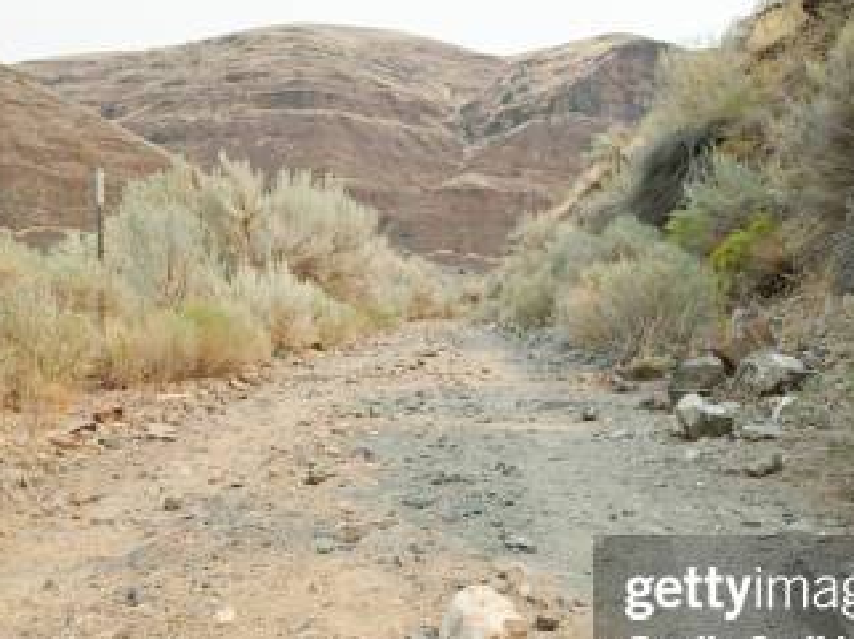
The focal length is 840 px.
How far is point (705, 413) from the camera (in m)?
4.680
